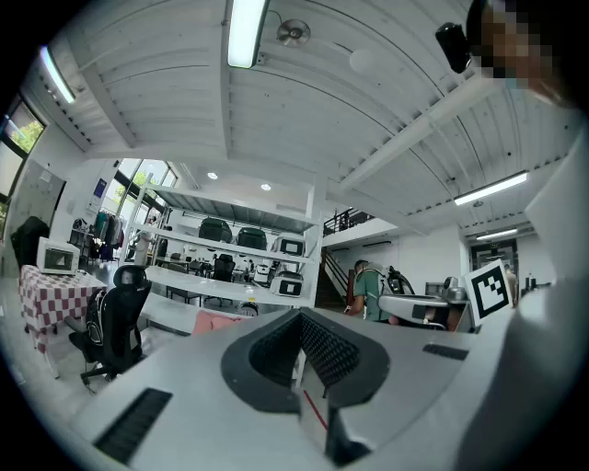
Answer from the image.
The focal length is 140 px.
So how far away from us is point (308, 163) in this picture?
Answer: The camera is separated from point (308, 163) by 188 centimetres.
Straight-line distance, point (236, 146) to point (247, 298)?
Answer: Between point (236, 146) and point (247, 298), the distance is 194 centimetres.
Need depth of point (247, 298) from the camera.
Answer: The camera sees point (247, 298) at a depth of 110 centimetres.
